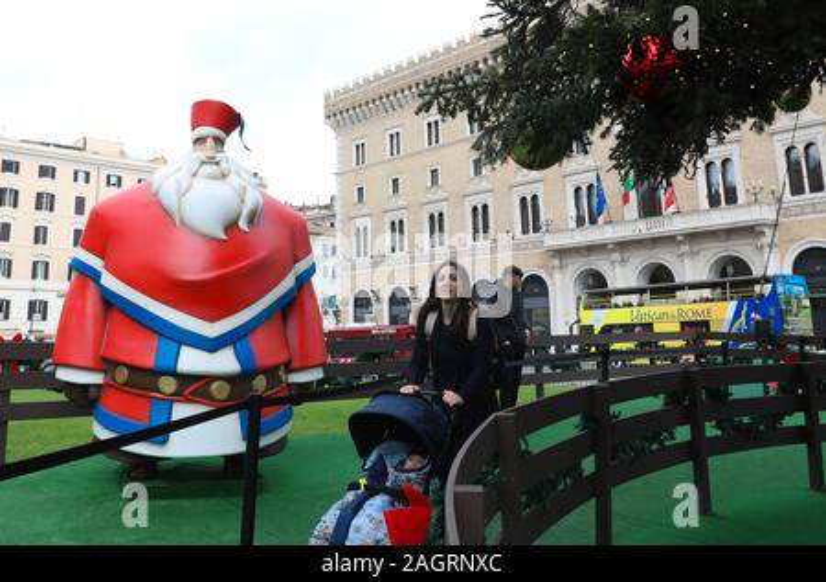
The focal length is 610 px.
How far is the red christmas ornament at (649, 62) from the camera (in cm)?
316.0
